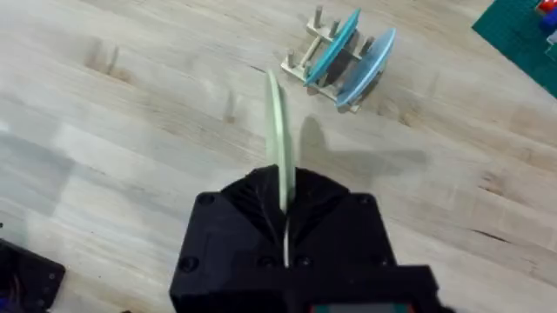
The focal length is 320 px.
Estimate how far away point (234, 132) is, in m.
0.47
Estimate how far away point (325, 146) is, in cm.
46.1
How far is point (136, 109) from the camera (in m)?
0.48
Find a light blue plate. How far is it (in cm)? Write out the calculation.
Location: (372, 64)
Endpoints: (339, 106), (395, 33)
Apparent span = √((395 - 339)² + (106 - 33)²) = 92 px
Actual span ≈ 10.1 cm
Distance = focal length · actual span / apparent span = 320 · 10.1 / 92 = 35.1 cm
